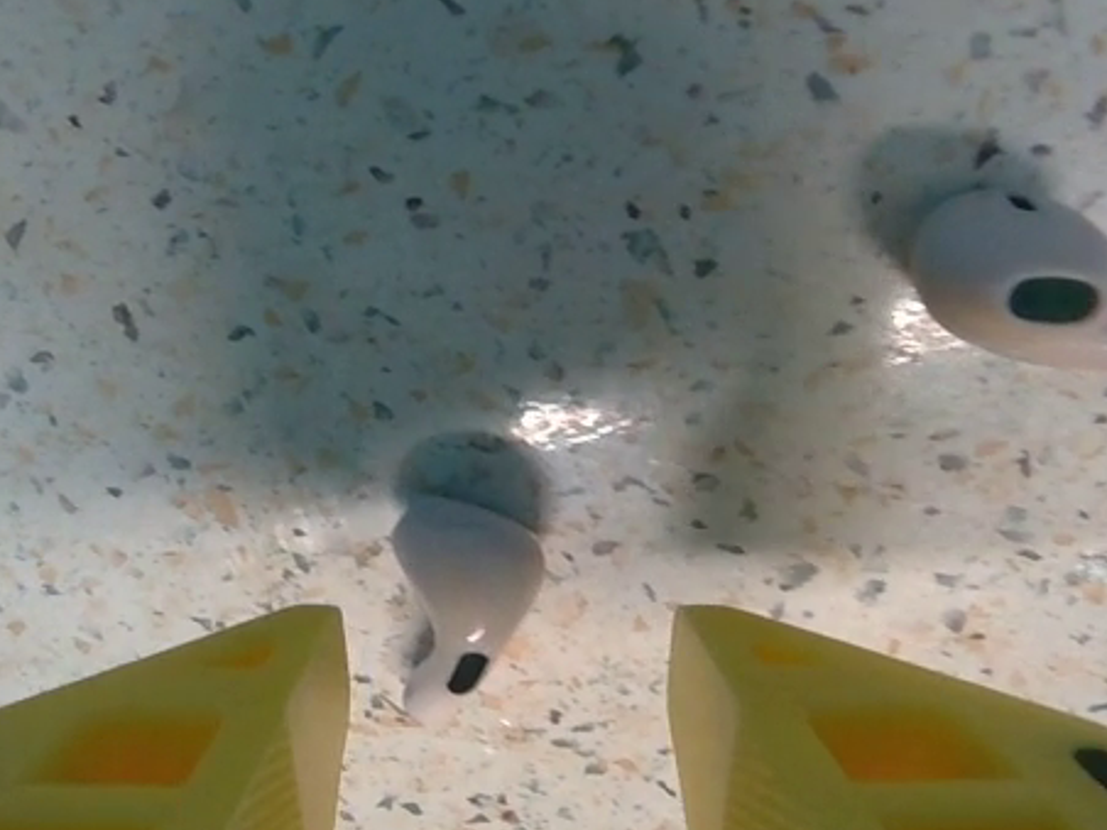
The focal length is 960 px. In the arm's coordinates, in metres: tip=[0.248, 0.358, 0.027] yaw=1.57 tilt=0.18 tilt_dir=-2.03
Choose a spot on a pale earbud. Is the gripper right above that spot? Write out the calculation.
Pale earbud: at (466, 583)
Where the gripper would land: (514, 621)
Error right in the picture ≈ -0.005 m
Error up in the picture ≈ 0.003 m
Picture right, in the arm's axes = (cos(yaw), sin(yaw)) = (cos(1.57), sin(1.57)) = (0.001, 1.000)
Picture up, in the arm's axes = (-sin(yaw), cos(yaw)) = (-1.000, 0.001)
Move = error right × picture right + error up × picture up = -0.005 × (0.001, 1.000) + 0.003 × (-1.000, 0.001) = (-0.003, -0.005) m
New position = tip + move = (0.248, 0.358) + (-0.003, -0.005) = (0.245, 0.353) m
Length of the move = √((-0.003)² + (-0.005)²) = 0.006 m
Lined up (within 0.02 m)? 0.006 < 0.02, so yes
